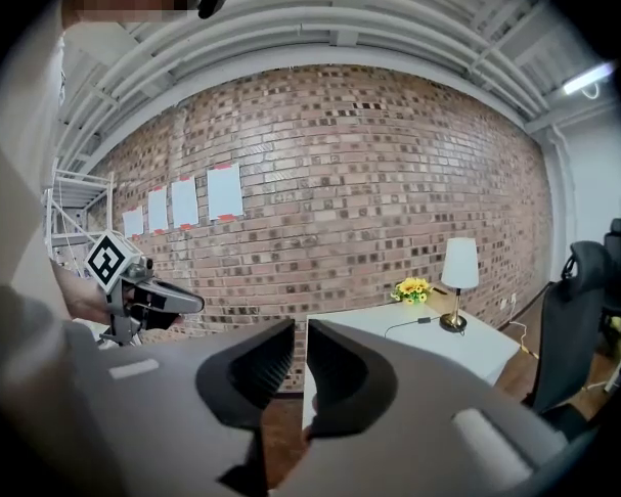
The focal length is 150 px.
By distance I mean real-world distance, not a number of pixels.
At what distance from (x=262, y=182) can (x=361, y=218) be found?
0.559 metres

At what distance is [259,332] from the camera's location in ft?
0.283

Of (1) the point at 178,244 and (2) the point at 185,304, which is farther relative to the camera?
(1) the point at 178,244

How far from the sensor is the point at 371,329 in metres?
0.633

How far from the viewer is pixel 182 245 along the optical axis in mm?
784

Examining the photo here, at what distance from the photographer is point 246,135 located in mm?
718

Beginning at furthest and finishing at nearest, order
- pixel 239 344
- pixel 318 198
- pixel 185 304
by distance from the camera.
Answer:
pixel 318 198 > pixel 185 304 > pixel 239 344

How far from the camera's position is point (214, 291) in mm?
818

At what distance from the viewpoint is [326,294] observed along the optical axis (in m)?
0.825

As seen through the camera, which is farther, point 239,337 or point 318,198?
point 318,198

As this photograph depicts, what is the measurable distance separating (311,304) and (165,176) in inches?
49.83

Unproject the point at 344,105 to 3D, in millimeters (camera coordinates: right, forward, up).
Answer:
(211, 705, 846)

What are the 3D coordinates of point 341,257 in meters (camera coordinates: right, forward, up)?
(0.162, 0.803, -0.046)

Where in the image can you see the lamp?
[460,266]

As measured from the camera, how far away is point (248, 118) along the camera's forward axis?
704 mm

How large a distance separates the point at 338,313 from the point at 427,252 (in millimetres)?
641

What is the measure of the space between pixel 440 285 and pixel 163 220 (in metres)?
1.844

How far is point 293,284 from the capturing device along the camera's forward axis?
817 millimetres
